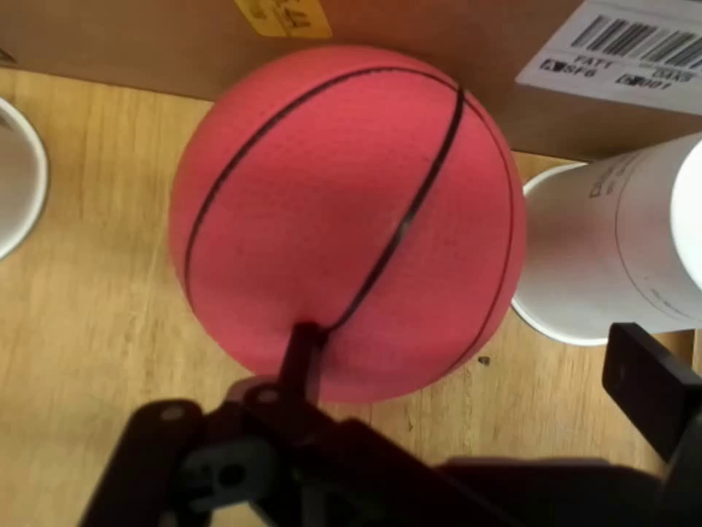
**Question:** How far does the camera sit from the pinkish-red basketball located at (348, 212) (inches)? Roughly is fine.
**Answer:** 6 inches

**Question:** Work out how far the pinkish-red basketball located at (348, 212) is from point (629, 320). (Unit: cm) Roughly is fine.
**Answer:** 11 centimeters

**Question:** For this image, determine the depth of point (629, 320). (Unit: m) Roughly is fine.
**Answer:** 0.18 meters

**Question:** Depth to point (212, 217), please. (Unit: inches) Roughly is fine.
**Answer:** 6 inches

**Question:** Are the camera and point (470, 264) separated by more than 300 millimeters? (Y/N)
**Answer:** N

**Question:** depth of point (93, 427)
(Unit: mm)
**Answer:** 239 millimeters

